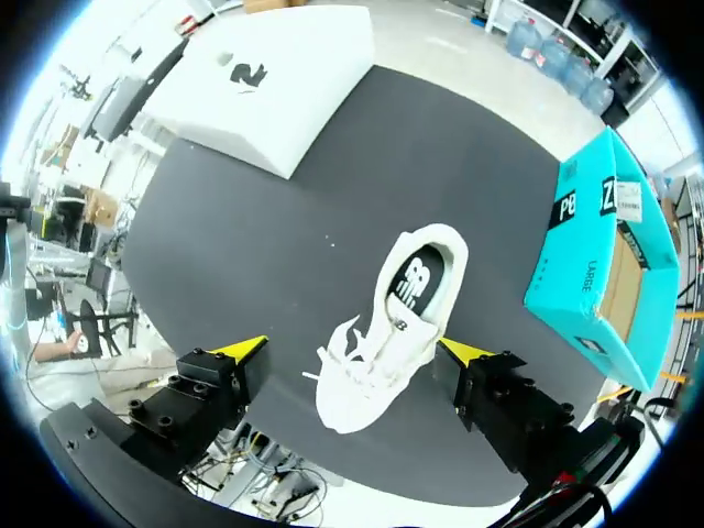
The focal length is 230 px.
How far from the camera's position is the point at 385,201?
0.32m

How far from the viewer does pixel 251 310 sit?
32.4 centimetres

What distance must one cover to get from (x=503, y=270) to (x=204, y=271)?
0.48 metres

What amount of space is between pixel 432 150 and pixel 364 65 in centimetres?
21.3

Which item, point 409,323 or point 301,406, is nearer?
point 409,323

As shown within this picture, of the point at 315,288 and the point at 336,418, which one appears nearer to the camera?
the point at 336,418

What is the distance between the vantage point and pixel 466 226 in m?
0.30

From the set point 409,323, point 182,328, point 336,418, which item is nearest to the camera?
point 409,323

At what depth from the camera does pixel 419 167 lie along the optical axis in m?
0.32

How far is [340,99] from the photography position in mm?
329

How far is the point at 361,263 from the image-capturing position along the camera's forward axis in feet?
1.02

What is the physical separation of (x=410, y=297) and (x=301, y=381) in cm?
20.1

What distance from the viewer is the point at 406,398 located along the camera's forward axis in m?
0.28

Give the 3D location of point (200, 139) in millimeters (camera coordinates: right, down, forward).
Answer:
(-283, -222, 320)

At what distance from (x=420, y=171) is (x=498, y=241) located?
155 millimetres

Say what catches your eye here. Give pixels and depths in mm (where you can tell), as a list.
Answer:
- teal box [594,265]
- shoe [391,331]: 202 mm

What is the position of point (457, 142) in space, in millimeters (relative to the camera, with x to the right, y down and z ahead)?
(164, -186, 312)

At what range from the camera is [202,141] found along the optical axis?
0.34 m
